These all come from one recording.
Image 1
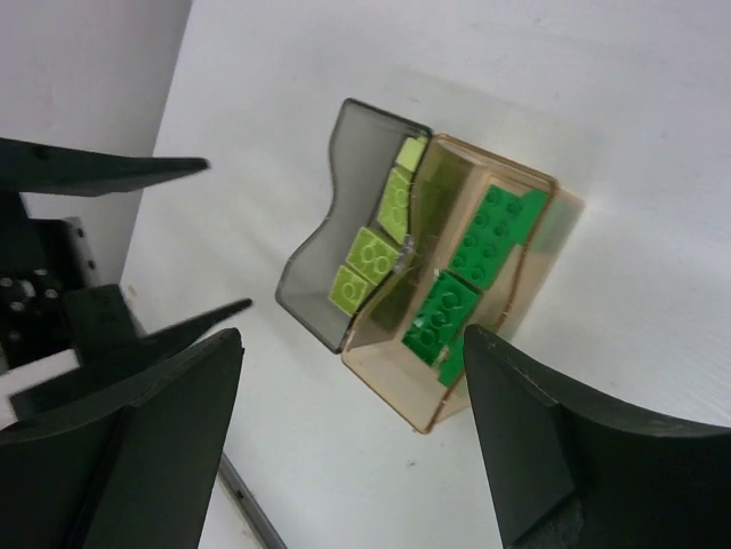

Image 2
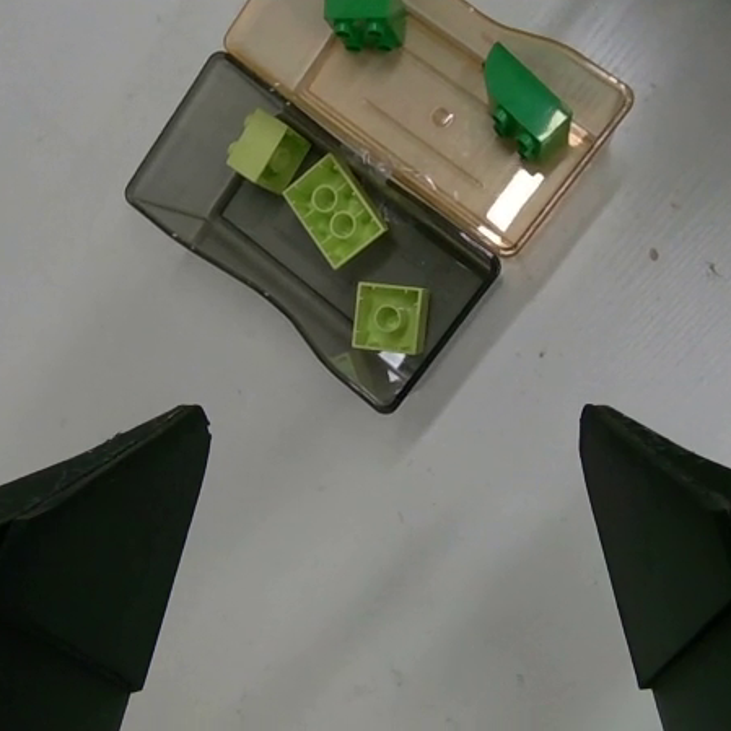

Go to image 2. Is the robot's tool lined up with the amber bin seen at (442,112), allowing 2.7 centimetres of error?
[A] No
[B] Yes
[A] No

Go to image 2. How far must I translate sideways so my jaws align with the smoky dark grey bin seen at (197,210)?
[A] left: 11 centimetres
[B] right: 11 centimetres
[A] left: 11 centimetres

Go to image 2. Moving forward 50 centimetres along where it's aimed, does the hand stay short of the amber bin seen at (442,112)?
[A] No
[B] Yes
[A] No

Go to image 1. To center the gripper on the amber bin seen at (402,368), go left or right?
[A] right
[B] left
[A] right

